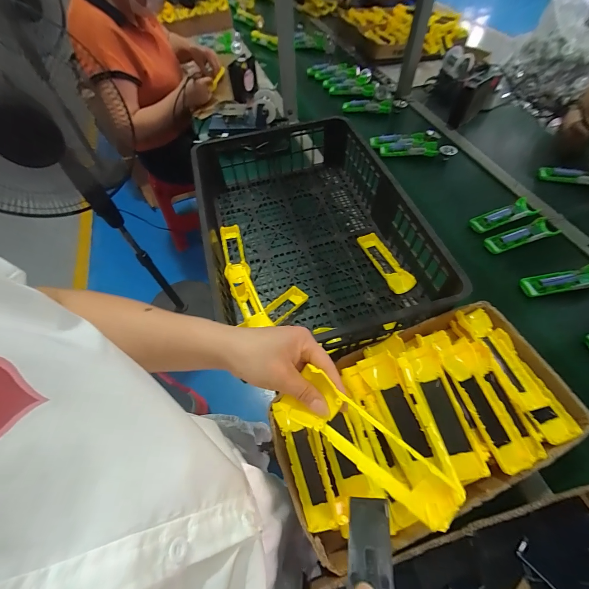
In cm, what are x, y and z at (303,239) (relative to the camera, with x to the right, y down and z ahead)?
(2.2, -13.8, 71.3)

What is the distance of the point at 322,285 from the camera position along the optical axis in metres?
0.636

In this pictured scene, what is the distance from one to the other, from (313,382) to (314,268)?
415 mm

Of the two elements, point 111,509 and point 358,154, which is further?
point 358,154

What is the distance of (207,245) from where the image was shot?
0.539 meters

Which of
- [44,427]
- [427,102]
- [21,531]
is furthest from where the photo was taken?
[427,102]

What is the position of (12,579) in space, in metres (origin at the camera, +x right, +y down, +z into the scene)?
(-0.123, 0.124, 0.125)

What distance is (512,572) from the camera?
0.371m

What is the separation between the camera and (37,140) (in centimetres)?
77.5

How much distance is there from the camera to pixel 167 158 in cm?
128.4

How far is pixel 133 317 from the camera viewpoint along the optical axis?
0.973ft

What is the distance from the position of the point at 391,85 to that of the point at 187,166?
0.932m

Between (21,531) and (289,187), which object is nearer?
(21,531)

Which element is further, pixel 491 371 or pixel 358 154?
pixel 358 154

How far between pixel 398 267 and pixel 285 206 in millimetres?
343

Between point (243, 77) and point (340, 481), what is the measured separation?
51.45 inches

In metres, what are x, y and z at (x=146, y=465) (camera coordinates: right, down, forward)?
(-0.097, 0.112, 0.187)

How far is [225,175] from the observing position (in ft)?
2.785

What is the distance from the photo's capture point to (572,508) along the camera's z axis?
40.0 centimetres

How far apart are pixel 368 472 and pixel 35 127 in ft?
3.583

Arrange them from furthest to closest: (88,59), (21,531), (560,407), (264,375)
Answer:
(88,59) → (560,407) → (264,375) → (21,531)

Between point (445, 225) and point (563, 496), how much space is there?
60.4 centimetres

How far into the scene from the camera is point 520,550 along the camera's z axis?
375 millimetres
